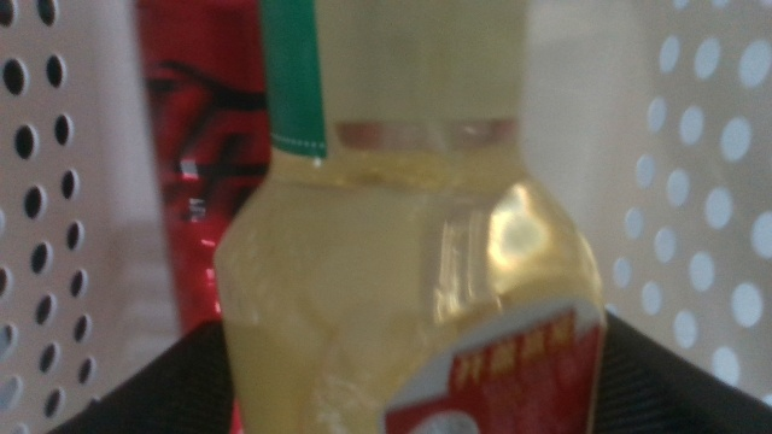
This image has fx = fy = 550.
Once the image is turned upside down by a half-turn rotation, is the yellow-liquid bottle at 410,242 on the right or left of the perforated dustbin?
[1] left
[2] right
2

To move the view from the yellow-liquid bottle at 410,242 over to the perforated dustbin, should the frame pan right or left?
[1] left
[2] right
2

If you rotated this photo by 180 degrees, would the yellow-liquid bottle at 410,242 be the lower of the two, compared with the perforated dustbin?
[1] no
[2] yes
1

